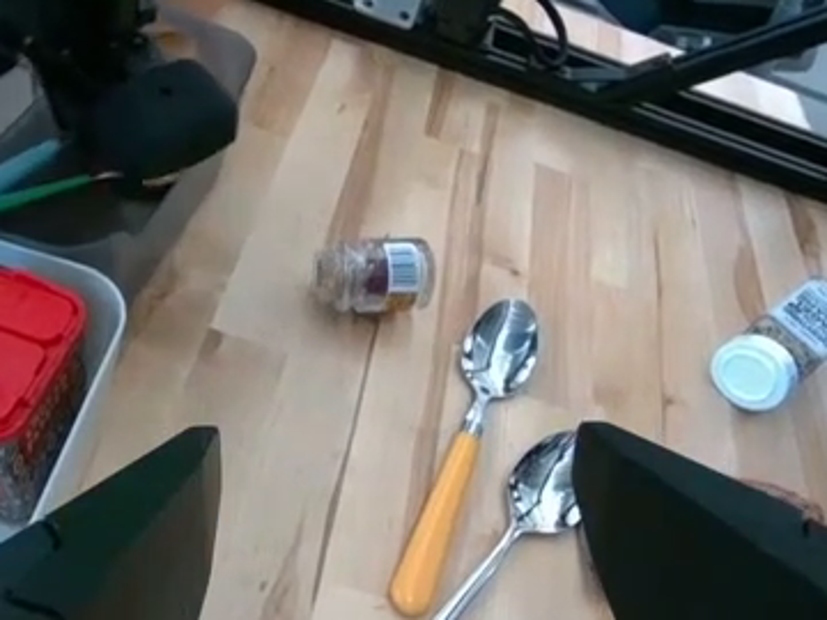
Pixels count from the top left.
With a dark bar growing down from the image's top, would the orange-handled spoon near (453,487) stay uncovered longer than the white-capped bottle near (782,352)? yes
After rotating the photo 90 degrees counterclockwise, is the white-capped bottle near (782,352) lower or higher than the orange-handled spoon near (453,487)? higher
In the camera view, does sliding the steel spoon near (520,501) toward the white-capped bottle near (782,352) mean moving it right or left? right
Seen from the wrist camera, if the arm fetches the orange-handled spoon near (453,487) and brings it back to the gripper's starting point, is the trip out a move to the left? no
